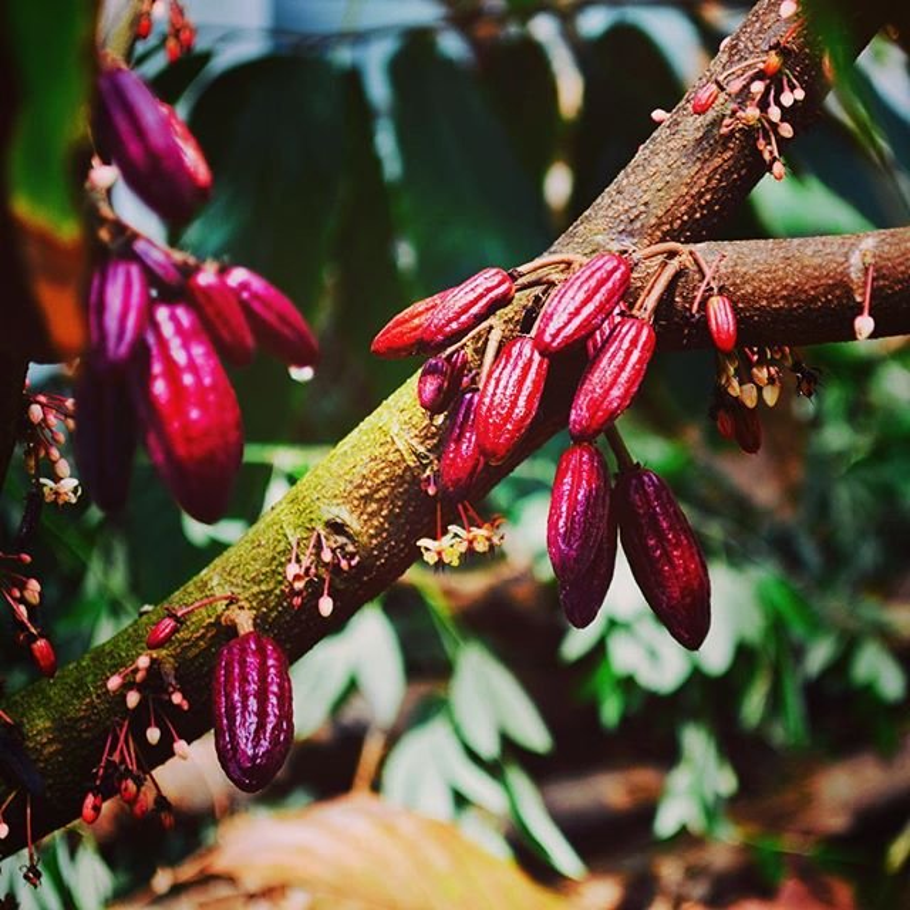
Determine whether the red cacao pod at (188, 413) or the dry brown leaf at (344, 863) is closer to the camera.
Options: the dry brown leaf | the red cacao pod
the red cacao pod
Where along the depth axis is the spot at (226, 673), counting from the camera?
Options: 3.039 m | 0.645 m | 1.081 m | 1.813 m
0.645 m
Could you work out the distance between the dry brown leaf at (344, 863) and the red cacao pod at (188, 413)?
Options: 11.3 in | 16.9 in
16.9 in
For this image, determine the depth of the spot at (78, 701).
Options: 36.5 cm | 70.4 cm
70.4 cm
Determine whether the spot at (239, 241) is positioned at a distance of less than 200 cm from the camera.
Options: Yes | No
Yes
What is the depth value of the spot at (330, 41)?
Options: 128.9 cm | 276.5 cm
128.9 cm
